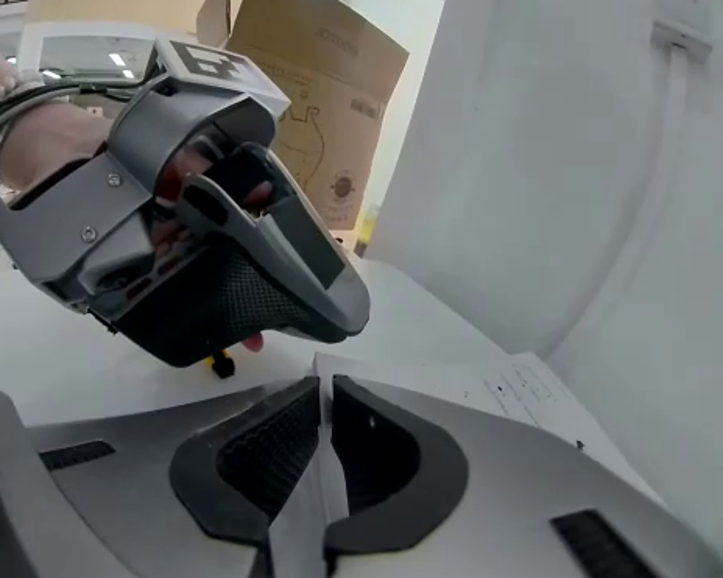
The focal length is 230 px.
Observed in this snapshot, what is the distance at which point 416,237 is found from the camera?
40.5 cm

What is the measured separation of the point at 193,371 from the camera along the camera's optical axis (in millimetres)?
123

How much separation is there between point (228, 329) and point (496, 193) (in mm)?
371

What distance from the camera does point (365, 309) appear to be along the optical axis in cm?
13.6

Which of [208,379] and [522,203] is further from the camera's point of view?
[522,203]

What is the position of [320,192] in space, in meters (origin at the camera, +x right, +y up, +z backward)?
(-0.080, 0.194, -0.443)

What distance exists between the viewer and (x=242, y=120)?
94 millimetres

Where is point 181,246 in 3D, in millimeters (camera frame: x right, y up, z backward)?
(-99, 22, -105)

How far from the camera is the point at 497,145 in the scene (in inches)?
11.44

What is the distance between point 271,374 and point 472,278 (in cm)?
32.5

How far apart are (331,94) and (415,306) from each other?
0.383 meters

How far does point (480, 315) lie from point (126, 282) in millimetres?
413

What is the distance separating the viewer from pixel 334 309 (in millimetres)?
122

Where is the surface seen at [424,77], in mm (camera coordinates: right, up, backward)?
(120, 349, -307)

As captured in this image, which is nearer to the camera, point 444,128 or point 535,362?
point 535,362

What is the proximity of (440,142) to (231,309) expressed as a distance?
384 mm

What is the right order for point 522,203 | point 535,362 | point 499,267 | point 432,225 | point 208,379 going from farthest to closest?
point 432,225 → point 499,267 → point 522,203 → point 535,362 → point 208,379

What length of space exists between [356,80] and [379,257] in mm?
346

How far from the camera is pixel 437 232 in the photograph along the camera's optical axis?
0.384 m

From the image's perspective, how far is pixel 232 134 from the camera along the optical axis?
9.8 centimetres

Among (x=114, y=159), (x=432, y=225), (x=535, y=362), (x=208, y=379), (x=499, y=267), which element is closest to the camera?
(x=114, y=159)

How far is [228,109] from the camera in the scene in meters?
0.083

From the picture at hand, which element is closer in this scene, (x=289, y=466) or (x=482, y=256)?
(x=289, y=466)
